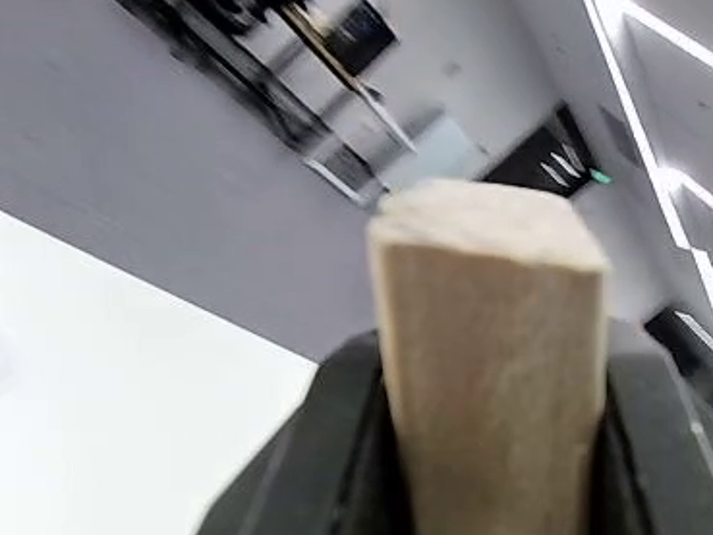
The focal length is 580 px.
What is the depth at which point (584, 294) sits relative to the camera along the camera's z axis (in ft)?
0.187

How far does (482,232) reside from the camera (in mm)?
62

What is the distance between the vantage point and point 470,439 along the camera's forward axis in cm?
6.5

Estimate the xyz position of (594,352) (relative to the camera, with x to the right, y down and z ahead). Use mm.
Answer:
(25, 9, 59)

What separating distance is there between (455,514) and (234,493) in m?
0.026

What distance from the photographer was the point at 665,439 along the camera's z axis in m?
0.056

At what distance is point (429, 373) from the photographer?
0.208ft

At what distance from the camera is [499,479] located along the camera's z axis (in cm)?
6.6

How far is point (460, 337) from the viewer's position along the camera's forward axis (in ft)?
0.201

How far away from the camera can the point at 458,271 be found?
0.059 metres

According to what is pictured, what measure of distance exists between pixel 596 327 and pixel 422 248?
2.0 cm

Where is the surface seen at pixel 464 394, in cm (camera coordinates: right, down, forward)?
(1.2, 1.4, 6.3)

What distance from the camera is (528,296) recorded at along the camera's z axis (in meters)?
0.058

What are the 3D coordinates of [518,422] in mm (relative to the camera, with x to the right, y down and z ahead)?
(18, 17, 63)
